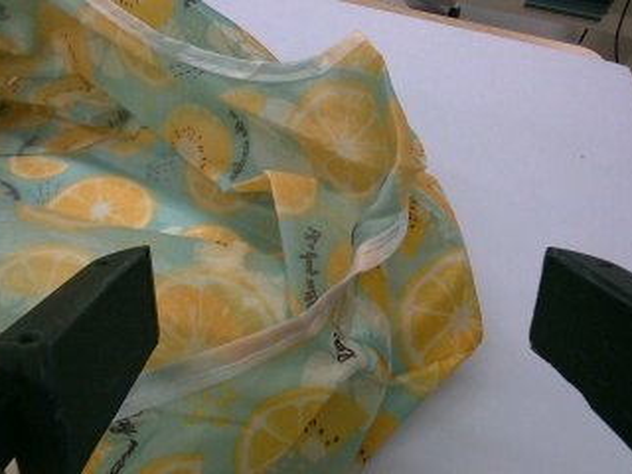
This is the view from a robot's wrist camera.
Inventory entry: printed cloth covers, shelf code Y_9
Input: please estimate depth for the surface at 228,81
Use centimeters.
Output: About 17.2 cm.
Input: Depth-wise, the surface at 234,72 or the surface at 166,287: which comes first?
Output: The surface at 166,287.
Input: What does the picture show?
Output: A gripper's two dark jaws are over a white surface where a crumpled, thin fabric-like item with a citrus print lies.
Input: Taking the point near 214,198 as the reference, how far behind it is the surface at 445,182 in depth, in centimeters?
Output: About 4.1 cm.
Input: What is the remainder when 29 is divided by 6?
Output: The remainder is 5.
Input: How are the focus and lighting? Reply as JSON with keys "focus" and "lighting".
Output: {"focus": "slightly soft", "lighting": "dim but adequate"}
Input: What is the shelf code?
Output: Y_9
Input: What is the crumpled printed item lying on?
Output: A white tabletop
